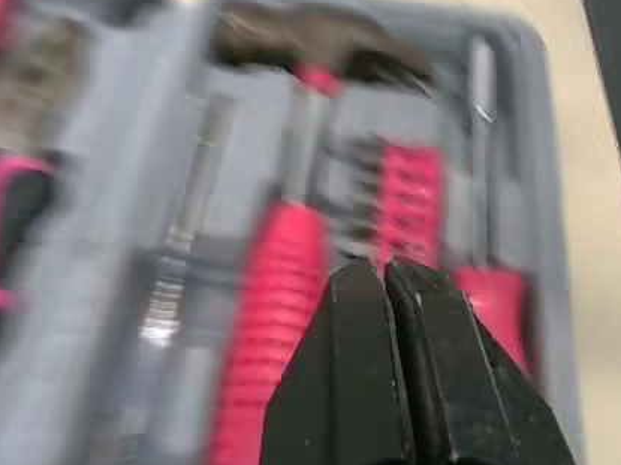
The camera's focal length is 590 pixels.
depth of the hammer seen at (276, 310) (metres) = 0.145
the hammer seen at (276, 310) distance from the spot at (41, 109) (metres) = 0.097
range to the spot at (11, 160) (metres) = 0.165
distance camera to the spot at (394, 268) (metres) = 0.083
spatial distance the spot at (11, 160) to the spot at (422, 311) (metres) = 0.138
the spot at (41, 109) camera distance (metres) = 0.178
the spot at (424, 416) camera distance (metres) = 0.061
